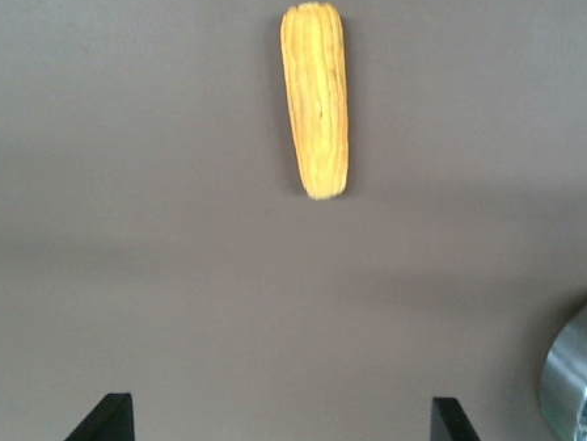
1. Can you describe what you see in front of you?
I see a plain grey surface with a yellow ear of corn lying near the top. Part of a shiny, curved metal object shows at the right edge. The dark tips of my gripper are visible at the bottom.
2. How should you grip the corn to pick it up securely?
Close the fingers gently across its narrow width near the middle, so it stays balanced and isn't crushed.
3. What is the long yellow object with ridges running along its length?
It looks like an ear of corn.
4. Any idea how far the point at (421, 355) is from the corn at (317, 100), in m? Leave out the unit.
0.280
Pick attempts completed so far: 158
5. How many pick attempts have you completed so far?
158 pick attempts
